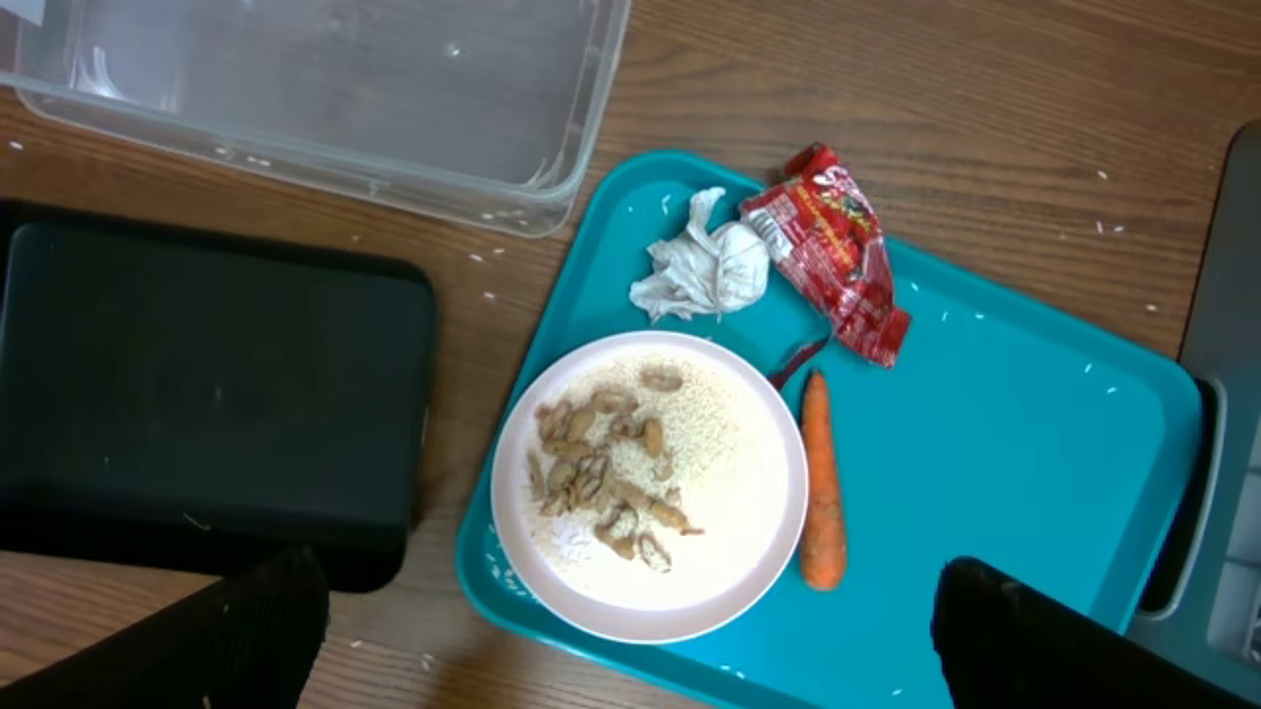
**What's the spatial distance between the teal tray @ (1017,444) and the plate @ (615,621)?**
Somewhere around 10.9 in.

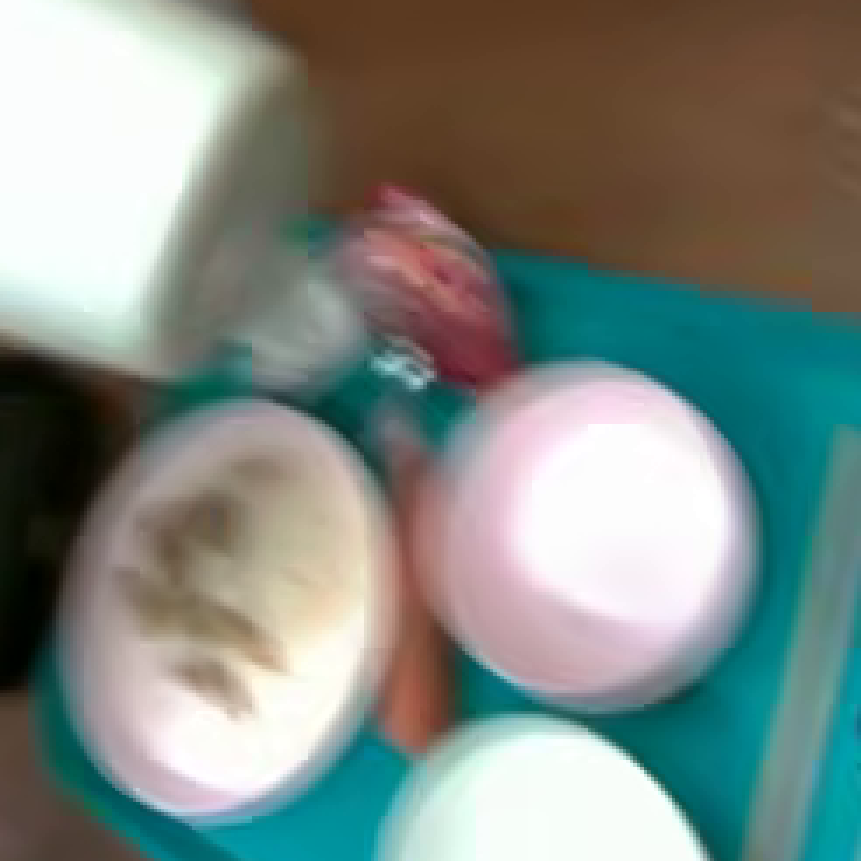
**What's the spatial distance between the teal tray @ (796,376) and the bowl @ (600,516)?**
Somewhere around 3.7 in.

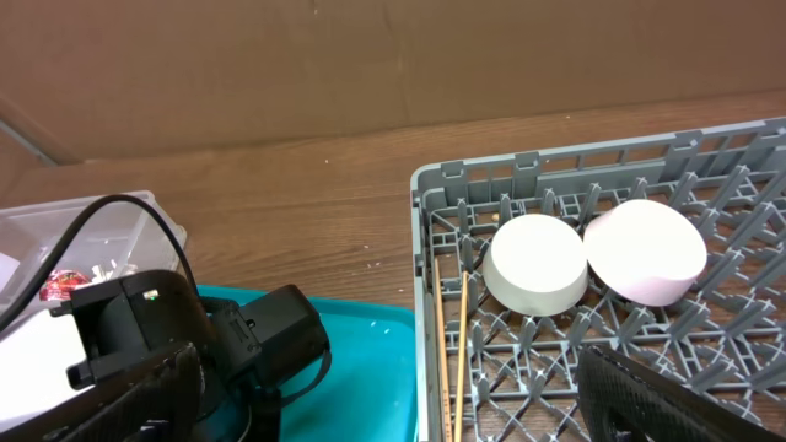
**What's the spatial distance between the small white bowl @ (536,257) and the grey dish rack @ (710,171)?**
Somewhere around 11.7 in.

